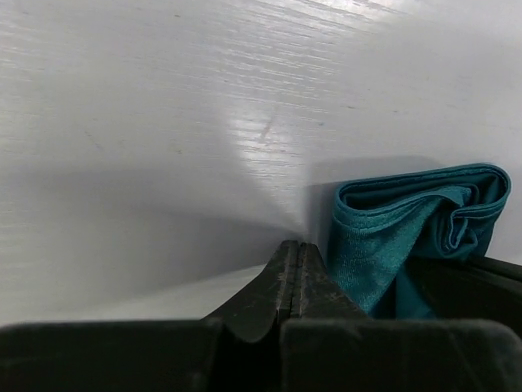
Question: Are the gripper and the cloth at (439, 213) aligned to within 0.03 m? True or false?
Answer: false

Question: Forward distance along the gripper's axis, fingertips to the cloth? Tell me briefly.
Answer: 0.015 m from the fingertips.

